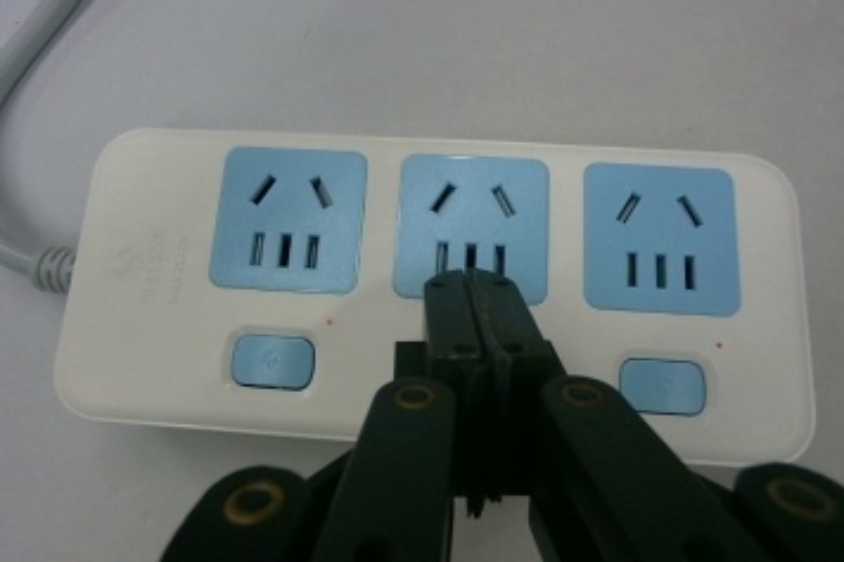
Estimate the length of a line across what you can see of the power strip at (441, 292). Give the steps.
Physical size ~ 16.3 cm
Edges: (78, 271), (804, 314)
Size in pixels = sqrt((804 - 78)**2 + (314 - 271)**2) = 727 px
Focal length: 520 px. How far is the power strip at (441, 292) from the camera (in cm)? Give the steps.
Distance = focal length * physical size / size in pixels = 520 * 16.3 / 727 = 11.7 cm
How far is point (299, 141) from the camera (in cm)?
12.5
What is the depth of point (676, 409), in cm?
10.7
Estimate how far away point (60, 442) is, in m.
0.138
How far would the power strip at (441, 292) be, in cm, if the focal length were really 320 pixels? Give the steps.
Distance = focal length * physical size / size in pixels = 320 * 16.3 / 727 = 7.2 cm
